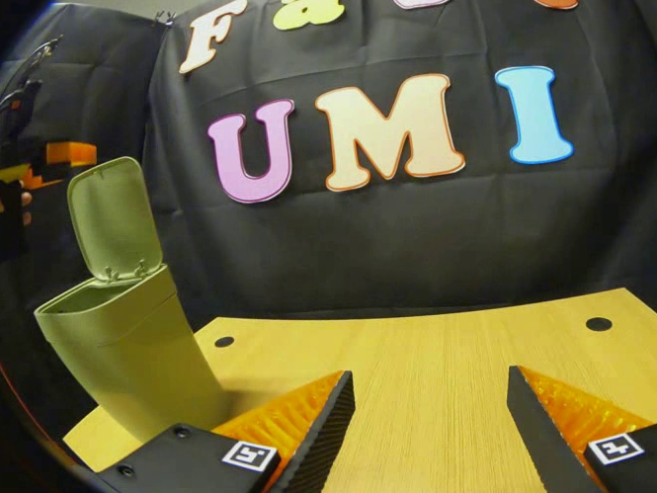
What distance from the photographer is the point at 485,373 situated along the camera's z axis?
44.1 centimetres

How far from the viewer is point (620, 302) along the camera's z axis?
491 mm

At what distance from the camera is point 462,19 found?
64.6 cm

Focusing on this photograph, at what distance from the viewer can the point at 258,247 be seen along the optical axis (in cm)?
94.4

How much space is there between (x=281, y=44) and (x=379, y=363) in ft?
3.397

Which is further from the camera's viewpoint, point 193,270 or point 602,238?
point 193,270

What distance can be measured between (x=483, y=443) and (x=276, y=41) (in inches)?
48.39

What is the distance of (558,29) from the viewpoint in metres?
0.547

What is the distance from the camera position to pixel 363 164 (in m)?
0.801

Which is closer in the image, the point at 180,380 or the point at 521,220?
the point at 180,380

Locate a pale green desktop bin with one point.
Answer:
(127,346)

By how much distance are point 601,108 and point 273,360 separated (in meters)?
1.057

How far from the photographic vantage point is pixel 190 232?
1.029 metres

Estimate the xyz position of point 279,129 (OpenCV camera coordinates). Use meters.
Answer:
(-0.157, -0.369, 0.867)

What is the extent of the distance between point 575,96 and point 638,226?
0.449 meters

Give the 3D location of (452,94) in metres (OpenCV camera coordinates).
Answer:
(0.284, -0.442, 0.693)

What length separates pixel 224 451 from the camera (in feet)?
0.243

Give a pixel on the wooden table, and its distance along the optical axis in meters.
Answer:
[439,425], 0.363 meters
